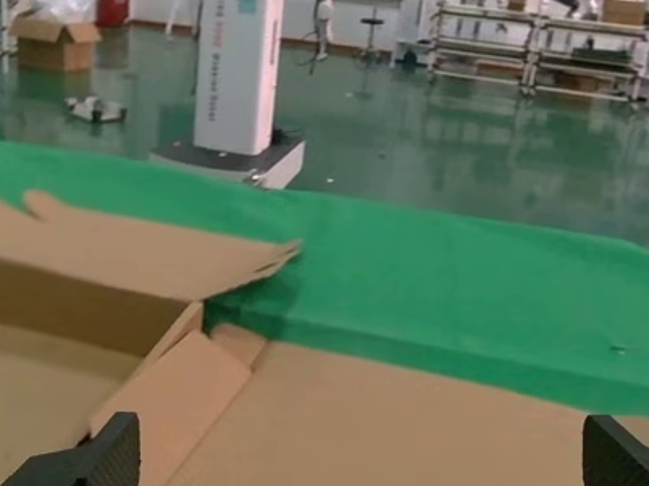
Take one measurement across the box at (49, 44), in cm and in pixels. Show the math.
Physical size ≈ 62.9 cm
Edges: (17, 41), (92, 49)
Apparent size = √((92 - 17)² + (49 - 41)²) = 75 px
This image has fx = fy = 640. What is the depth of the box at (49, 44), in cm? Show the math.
Depth = focal length × physical size / apparent size = 640 × 62.9 / 75 = 536.7 cm
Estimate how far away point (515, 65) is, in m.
6.147
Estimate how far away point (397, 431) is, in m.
0.393
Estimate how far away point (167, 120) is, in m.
4.166
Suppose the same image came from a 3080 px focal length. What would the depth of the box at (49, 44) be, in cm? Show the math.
Depth = focal length × physical size / apparent size = 3080 × 62.9 / 75 = 2583.1 cm
